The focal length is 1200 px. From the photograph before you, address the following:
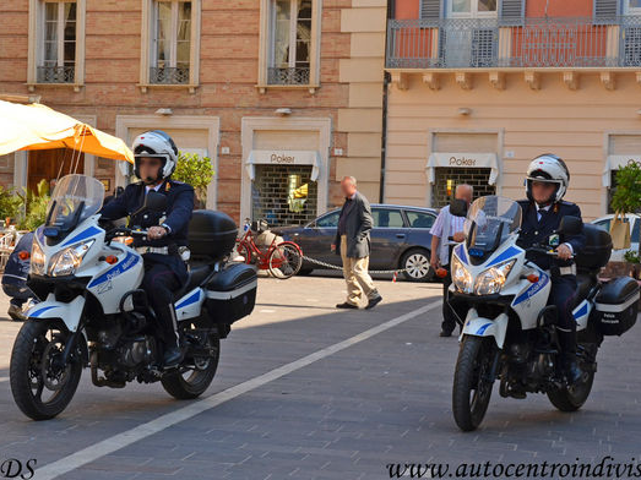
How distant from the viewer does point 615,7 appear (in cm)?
2701

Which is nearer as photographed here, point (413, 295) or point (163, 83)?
point (413, 295)

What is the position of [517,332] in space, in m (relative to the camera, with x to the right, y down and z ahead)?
(1.20, 0.56, 7.30)

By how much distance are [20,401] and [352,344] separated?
5634 millimetres

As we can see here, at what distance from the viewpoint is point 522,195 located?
27267mm

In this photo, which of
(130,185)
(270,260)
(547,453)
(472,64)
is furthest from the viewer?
(472,64)

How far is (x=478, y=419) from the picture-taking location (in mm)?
7117

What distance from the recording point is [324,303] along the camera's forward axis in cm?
1750

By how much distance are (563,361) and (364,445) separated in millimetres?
1623

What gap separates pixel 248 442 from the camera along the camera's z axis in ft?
21.6

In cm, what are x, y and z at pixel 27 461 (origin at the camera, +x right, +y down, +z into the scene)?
(-144, 109, 587)

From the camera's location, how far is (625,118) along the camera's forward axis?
88.5 feet

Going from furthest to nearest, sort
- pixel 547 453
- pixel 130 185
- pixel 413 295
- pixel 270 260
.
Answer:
pixel 270 260 → pixel 413 295 → pixel 130 185 → pixel 547 453

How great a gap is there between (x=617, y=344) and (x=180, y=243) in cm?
669

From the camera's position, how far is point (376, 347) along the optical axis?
1184 centimetres

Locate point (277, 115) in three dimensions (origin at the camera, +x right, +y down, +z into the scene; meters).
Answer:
(-1.05, -3.05, 29.36)

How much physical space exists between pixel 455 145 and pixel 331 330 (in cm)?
1567

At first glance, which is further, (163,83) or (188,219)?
(163,83)

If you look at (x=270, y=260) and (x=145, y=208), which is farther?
(x=270, y=260)

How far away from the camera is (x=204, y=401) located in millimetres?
8044

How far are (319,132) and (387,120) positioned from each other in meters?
1.71

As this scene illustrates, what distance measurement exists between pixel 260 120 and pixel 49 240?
74.5 ft

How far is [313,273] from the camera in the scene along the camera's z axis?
25531 millimetres
